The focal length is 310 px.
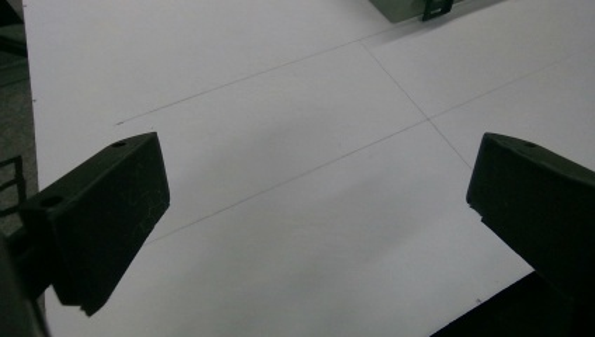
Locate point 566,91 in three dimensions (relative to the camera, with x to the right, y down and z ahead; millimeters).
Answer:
(203, -58, 228)

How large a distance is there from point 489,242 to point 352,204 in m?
0.080

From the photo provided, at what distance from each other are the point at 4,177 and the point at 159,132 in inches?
31.36

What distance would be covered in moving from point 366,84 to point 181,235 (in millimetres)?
166

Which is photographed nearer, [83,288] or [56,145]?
[83,288]

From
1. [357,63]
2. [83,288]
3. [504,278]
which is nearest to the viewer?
[83,288]

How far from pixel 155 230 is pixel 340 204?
0.108m

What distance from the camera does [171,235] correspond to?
173mm

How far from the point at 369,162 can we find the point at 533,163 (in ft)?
0.423

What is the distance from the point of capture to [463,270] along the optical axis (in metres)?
0.166

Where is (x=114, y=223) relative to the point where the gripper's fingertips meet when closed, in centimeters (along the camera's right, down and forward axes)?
(-4.6, 1.7, -4.0)

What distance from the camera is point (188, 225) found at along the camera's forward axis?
176 millimetres

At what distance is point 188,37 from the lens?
25.5cm

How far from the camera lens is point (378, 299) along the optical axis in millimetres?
158

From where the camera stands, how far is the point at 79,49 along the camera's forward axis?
0.247m

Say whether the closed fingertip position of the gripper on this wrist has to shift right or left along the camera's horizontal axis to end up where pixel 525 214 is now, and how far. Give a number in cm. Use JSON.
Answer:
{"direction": "right", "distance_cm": 5.0}

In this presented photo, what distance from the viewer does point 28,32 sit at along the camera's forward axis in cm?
25.5

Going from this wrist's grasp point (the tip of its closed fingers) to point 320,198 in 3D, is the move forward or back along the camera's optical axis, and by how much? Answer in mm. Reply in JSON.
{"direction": "forward", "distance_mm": 77}

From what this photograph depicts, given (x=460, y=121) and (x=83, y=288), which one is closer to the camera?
(x=83, y=288)

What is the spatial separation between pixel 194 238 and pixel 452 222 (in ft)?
0.493

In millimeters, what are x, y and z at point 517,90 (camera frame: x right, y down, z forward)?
(166, -59, 229)

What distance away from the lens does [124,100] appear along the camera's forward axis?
22.1 cm

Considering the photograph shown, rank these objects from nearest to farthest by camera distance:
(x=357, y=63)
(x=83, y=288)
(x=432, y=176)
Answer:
(x=83, y=288), (x=432, y=176), (x=357, y=63)

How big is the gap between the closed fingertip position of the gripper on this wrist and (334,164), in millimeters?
91

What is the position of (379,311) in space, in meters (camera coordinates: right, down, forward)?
(0.042, 0.073, 0.155)

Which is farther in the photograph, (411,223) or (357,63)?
(357,63)

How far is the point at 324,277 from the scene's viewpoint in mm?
163
